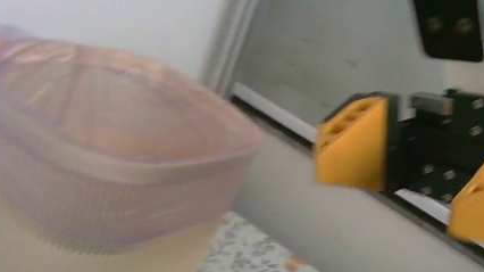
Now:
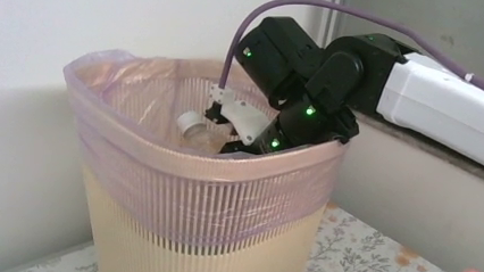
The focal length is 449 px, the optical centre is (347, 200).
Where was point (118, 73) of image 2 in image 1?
[11, 50]
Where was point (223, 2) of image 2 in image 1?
out of view
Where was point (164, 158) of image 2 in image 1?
[68, 156]
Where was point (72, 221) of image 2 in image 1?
out of view
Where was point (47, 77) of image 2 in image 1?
out of view
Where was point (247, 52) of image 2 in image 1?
moved
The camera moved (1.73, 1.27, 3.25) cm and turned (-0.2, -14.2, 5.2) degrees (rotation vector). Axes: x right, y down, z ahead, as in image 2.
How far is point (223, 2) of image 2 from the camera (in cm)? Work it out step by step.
Same point in image 1: out of view, so can't triangulate
Depth by eye ≈ 71.3 cm
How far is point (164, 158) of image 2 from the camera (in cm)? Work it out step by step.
Same point in image 1: (68, 156)
Lens distortion: small
With the camera's turn undone = (68, 156) rotated by (0.2, 14.2, -5.2) degrees = (201, 177)
Disparity in x = 201 - 164 = 37 px
Pixels from centre = 201 - 347 = -146 px
Depth = (focal length × move right - pixels from centre × move ahead) / disparity = (449 × 1.73 - (-146) × 3.25) / 37 = (776.77 - (-474.5)) / 37 = 1251.27 / 37 = 33.8 cm
